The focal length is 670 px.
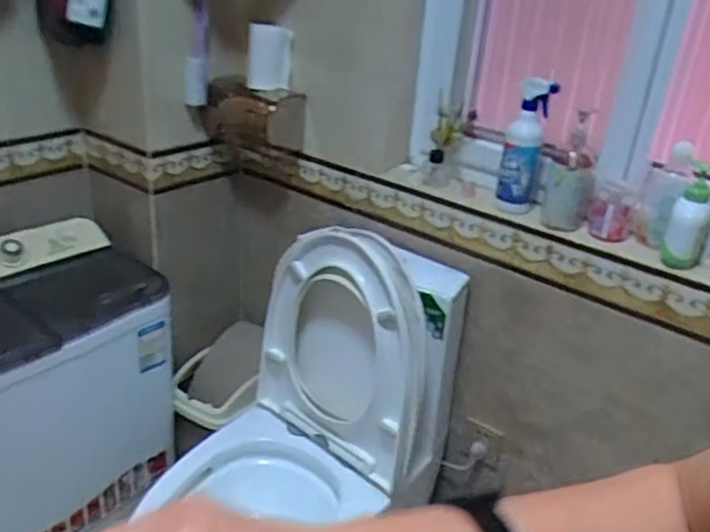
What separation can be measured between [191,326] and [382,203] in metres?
0.562

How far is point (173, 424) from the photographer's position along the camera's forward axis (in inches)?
59.00

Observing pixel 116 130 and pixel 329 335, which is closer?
pixel 329 335

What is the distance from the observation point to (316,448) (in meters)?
1.347

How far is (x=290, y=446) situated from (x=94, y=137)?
76.6 centimetres

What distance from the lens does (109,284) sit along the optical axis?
1305mm

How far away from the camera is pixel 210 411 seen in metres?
1.506

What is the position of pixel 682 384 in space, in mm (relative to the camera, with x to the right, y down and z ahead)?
(534, 193, 1098)

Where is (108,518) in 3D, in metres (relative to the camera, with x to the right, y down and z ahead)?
(-0.513, 0.525, 1.400)

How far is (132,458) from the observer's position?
57.06 inches

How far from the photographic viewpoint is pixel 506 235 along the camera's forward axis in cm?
121.8

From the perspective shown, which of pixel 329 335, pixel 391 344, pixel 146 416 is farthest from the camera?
pixel 146 416

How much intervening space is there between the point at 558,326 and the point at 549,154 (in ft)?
1.012

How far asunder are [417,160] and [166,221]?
526 mm

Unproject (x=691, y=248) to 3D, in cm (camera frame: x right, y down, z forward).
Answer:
(52.9, -2.8, 105.8)

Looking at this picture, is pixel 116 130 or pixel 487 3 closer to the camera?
pixel 487 3

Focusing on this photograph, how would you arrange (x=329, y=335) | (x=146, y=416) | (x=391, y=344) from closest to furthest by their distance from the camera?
(x=391, y=344) → (x=329, y=335) → (x=146, y=416)

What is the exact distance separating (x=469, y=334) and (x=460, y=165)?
1.107 feet

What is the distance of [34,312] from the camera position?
4.082ft

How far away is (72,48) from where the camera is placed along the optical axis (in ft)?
4.336

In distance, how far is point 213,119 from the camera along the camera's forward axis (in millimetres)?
1363

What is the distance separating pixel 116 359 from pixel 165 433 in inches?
10.23

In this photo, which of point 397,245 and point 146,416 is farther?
point 146,416
